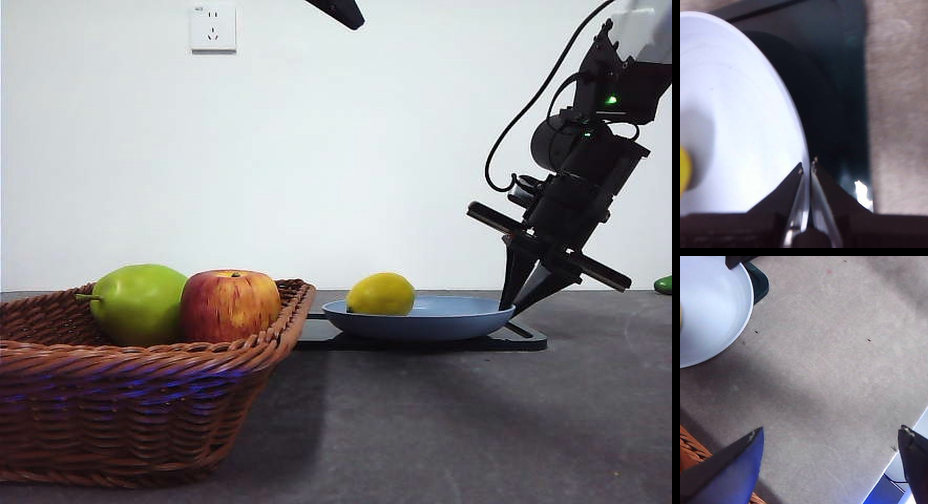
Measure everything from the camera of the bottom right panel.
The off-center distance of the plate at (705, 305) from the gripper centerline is 0.180 m left.
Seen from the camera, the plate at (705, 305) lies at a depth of 0.398 m.
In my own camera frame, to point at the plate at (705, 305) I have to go up.
